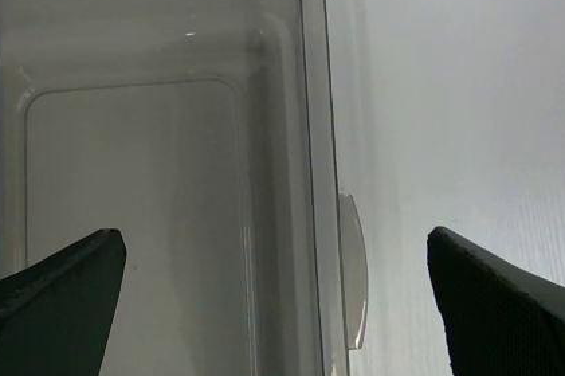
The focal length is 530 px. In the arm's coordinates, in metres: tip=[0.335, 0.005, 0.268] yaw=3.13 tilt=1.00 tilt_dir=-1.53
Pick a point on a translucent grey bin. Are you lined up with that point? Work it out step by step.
Translucent grey bin: pixel (50, 98)
Going straight down, the gripper lands at: (298, 242)
Error right in the picture ≈ -0.199 m
Error up in the picture ≈ 0.115 m
Picture right, in the arm's axes = (cos(yaw), sin(yaw)) = (cos(3.13), sin(3.13)) = (-1.000, 0.012)
Picture up, in the arm's axes = (-sin(yaw), cos(yaw)) = (-0.012, -1.000)
Move = error right * picture right + error up * picture up = -0.199 * (-1.000, 0.012) + 0.115 * (-0.012, -1.000) = (0.198, -0.117) m
Target = tip + move = (0.335, 0.005) + (0.198, -0.117) = (0.533, -0.112) m
Distance to move = sqrt(0.198^2 + (-0.117)^2) = 0.230 m
Lined up (within 0.02 m)? 0.230 >= 0.02, so no
